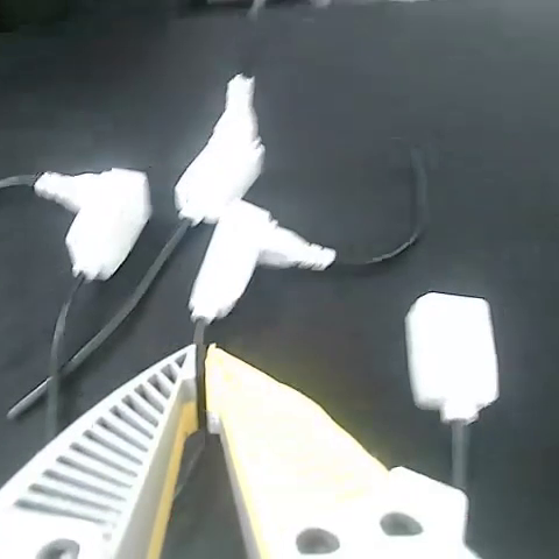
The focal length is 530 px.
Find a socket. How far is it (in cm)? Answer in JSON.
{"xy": [452, 348], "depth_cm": 23.1}
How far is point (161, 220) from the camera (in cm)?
29.1
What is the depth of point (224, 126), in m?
0.29
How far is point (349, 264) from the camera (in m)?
0.28
